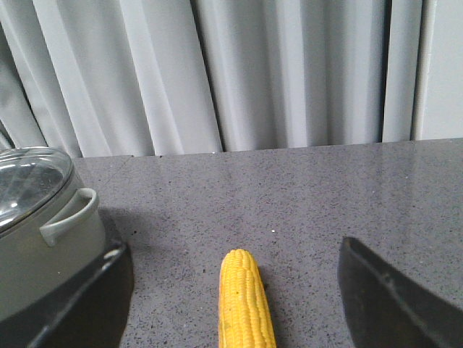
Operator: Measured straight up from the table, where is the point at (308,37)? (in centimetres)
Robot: 19.4
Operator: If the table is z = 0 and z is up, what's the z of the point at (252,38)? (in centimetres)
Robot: 20.3
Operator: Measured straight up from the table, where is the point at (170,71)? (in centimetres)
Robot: 17.2
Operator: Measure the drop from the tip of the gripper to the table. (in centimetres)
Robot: 22.7
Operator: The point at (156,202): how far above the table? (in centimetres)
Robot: 0.0
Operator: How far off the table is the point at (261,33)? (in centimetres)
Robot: 20.8
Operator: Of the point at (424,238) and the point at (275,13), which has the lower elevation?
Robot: point at (424,238)
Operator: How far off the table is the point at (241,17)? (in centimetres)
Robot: 24.2
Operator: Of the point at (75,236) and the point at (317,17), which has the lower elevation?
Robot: point at (75,236)
